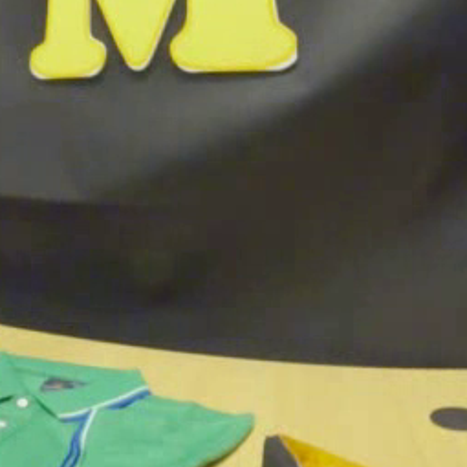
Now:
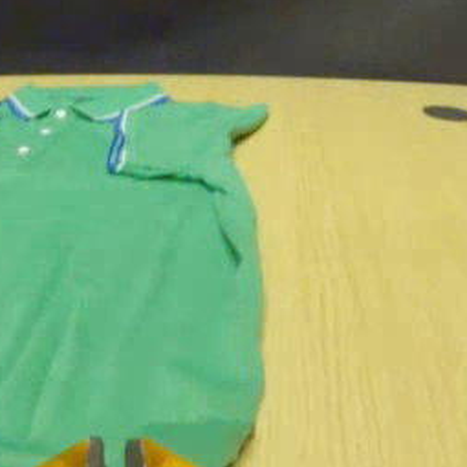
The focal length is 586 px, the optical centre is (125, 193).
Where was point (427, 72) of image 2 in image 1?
[449, 355]
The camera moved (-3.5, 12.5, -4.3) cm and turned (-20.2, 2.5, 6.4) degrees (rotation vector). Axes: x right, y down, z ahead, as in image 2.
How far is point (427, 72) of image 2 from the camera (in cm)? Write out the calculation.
In image 1: (449, 355)
Lens distortion: too large to triangulate
Depth by eye: about 65.1 cm
